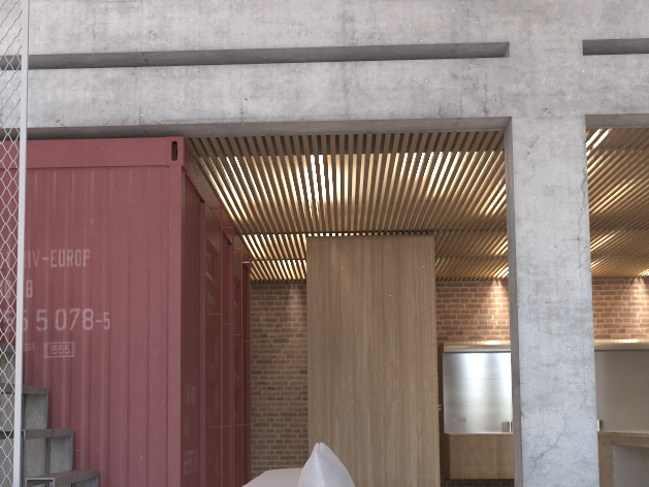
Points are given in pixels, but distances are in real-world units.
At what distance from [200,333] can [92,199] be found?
153 centimetres

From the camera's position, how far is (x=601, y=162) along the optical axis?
26.0 feet

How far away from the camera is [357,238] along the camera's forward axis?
34.6 feet

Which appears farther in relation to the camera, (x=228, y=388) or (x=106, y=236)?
(x=228, y=388)

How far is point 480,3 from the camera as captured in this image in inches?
271

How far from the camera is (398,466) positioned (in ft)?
32.9

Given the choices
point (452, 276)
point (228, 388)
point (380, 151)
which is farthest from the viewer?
point (452, 276)

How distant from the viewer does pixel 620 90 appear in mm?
6725

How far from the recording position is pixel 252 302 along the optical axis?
47.4 feet

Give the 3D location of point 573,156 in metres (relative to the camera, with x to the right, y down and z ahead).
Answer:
(1.79, -0.62, 6.64)

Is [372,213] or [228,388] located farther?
[372,213]

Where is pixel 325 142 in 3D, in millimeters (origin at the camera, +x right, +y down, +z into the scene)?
(7, -785, 7270)

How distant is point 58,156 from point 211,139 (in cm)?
116

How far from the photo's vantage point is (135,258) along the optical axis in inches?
264

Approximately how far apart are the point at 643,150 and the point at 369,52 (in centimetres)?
248

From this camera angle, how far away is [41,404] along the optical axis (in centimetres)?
639

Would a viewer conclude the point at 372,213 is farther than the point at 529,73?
Yes

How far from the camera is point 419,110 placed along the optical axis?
6.73 m

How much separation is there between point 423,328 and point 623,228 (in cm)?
264

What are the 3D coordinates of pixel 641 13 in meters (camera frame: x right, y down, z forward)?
(2.30, -1.65, 6.83)

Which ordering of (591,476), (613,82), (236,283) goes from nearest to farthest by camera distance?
(591,476) → (613,82) → (236,283)

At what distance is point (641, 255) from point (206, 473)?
739cm

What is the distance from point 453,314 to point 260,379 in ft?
10.6
